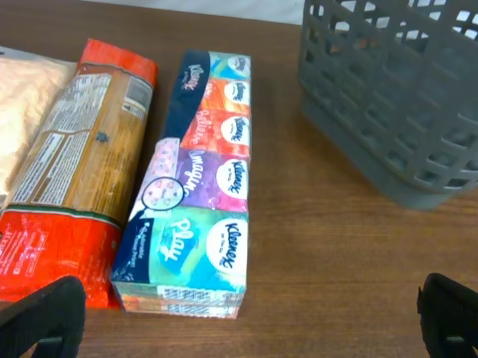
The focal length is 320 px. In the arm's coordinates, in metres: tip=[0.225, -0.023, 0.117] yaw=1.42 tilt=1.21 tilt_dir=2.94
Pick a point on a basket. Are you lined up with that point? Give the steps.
Basket: pixel (440, 79)
Going straight down, the gripper lands: below the picture
Offset right in the picture ≈ 0.119 m
Offset up in the picture ≈ 0.155 m
Picture right, in the arm's axes = (cos(yaw), sin(yaw)) = (cos(1.42), sin(1.42)) = (0.150, 0.989)
Picture up, in the arm's axes = (-sin(yaw), cos(yaw)) = (-0.989, 0.150)
Move = offset right · picture right + offset up · picture up = 0.119 · (0.150, 0.989) + 0.155 · (-0.989, 0.150) = (-0.135, 0.141) m
New position = tip + move = (0.225, -0.023) + (-0.135, 0.141) = (0.090, 0.118) m
Length of the move = √((-0.135)² + 0.141²) = 0.195 m
Lined up (within 0.02 m)? 0.195 ≥ 0.02, so no
